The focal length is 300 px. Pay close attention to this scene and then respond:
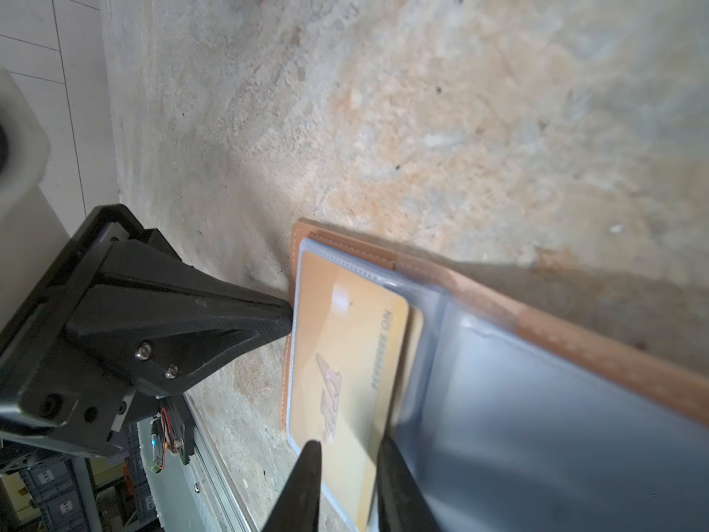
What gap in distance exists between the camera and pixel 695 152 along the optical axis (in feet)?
0.177

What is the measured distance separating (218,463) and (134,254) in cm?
22.5

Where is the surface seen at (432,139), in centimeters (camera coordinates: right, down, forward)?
(2.2, -3.3, 8.7)

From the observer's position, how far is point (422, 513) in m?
0.060

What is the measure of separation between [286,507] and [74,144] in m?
0.632

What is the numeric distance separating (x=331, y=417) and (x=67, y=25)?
620 mm

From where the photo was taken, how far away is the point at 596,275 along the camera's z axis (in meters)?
0.064

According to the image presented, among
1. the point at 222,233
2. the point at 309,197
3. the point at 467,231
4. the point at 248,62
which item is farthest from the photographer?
the point at 222,233

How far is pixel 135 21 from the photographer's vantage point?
28.0 cm

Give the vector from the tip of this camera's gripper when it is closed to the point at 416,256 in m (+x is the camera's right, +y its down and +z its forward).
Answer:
(0.024, -0.059, 0.003)

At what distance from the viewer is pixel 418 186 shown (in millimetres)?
91

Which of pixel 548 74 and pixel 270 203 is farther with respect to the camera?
pixel 270 203

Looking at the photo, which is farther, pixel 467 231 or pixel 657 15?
pixel 467 231

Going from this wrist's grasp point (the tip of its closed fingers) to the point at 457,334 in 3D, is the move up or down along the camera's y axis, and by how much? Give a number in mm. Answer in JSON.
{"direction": "up", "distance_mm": 40}

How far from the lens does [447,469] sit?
0.256 ft

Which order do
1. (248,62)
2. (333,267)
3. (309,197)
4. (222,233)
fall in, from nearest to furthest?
(333,267) → (309,197) → (248,62) → (222,233)

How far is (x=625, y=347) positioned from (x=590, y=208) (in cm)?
2.7

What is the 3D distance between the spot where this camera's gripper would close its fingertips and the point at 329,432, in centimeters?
2.2

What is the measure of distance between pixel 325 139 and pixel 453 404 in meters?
0.097

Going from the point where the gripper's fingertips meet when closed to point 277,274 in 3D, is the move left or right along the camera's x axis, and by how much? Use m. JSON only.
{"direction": "left", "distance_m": 0.036}

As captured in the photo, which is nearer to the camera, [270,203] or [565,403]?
[565,403]

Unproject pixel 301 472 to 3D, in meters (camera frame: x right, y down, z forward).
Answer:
(-0.013, 0.049, 0.072)

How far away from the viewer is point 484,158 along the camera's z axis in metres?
0.078

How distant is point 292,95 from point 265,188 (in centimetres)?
4.3

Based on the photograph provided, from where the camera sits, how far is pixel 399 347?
3.29 inches

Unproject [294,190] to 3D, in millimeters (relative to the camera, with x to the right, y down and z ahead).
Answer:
(-27, -31, 136)

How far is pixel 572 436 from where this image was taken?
2.31 inches
